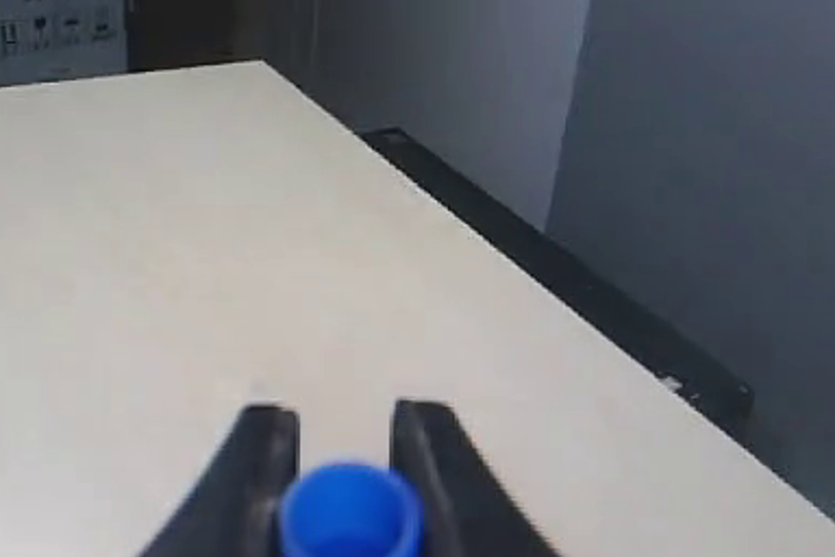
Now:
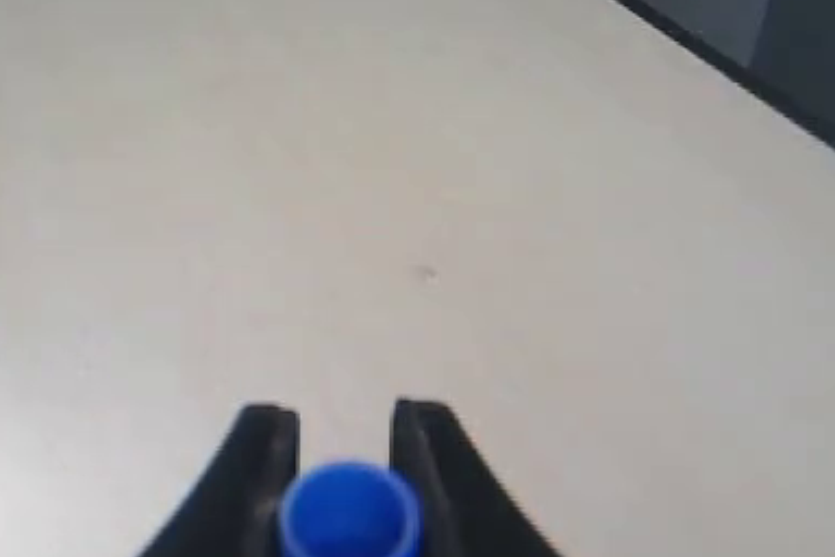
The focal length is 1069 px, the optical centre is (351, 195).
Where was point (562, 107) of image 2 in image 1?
[365, 265]
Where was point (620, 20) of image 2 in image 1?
[414, 200]
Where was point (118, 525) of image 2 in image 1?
[39, 546]
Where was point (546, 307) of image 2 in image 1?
[341, 404]
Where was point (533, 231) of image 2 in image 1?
[337, 353]
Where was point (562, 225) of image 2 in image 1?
[357, 348]
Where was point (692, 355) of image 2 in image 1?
hidden
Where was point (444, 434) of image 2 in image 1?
on the gripper
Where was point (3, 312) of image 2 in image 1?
out of view
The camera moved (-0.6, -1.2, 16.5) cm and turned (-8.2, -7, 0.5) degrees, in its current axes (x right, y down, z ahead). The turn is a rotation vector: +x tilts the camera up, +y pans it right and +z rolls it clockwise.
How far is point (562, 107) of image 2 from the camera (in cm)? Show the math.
In image 1: (365, 265)
Lens distortion: small
Without the rotation = (365, 265) rotated by (8.2, 7, -0.5) degrees = (497, 111)
Disparity in x = 497 - 562 = -65 px
Pixels from centre = 497 - 351 = 146 px
Depth = (focal length * move right - pixels from centre * move ahead) / disparity = (1069 * (-0.6) - 146 * 16.5) / (-65) = (-641.4 - 2409) / (-65) = -3050.4 / (-65) = 46.9 cm
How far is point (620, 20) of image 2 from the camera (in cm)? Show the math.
In image 1: (414, 200)
Lens distortion: small
Without the rotation = (414, 200) rotated by (8.2, 7, -0.5) degrees = (548, 44)
Disparity in x = 548 - 620 = -72 px
Pixels from centre = 548 - 351 = 197 px
Depth = (focal length * move right - pixels from centre * move ahead) / disparity = (1069 * (-0.6) - 197 * 16.5) / (-72) = (-641.4 - 3250.5) / (-72) = -3891.9 / (-72) = 54.1 cm
